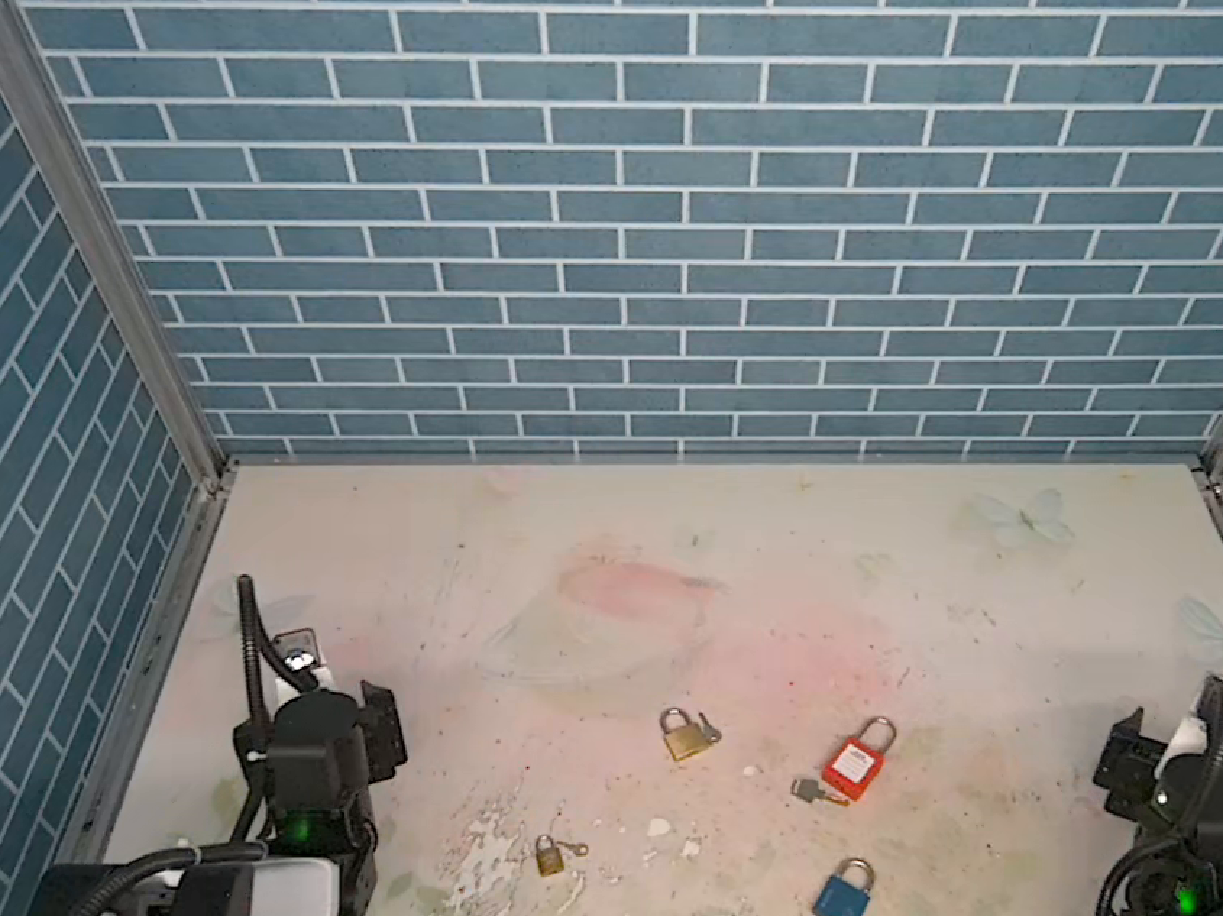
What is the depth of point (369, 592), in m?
1.116
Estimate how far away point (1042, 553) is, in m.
1.166
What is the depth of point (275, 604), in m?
1.105
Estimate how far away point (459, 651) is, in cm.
107.4
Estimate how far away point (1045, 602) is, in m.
1.122
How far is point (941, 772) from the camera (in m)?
0.984
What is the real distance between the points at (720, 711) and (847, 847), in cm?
17.6
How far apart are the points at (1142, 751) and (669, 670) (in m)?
0.433
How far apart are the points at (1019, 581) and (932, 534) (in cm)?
10.4
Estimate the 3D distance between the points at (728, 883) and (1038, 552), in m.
0.519
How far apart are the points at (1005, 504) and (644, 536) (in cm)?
41.2
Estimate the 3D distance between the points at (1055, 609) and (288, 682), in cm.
75.9
